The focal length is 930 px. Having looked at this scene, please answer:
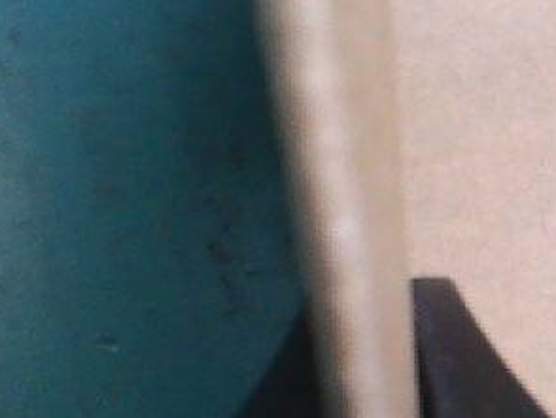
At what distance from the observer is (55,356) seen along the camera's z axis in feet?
0.595

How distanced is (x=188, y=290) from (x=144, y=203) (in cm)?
1.9

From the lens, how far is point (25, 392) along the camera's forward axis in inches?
7.24

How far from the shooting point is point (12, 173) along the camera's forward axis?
16.9 cm

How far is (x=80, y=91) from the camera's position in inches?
6.45

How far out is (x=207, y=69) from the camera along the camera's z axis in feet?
0.533

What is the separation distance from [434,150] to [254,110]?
1.35 inches

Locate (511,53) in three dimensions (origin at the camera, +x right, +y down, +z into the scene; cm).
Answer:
(4.3, -2.8, 16.6)

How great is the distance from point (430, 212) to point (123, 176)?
56 mm

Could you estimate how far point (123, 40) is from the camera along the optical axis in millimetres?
161

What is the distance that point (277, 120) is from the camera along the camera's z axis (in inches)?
6.42

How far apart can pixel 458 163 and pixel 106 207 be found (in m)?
0.064

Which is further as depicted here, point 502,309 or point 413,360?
point 502,309

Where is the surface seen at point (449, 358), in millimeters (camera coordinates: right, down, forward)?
(17, 15, 95)

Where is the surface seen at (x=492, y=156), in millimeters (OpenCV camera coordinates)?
(40, -10, 173)

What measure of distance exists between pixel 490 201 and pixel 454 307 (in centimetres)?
7.3

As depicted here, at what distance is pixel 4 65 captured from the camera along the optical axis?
162mm

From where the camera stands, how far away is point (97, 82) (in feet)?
0.536

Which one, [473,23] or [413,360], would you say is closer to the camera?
[413,360]

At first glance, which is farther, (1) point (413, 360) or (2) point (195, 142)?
(2) point (195, 142)

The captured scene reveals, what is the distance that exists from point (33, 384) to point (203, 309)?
3.4 cm
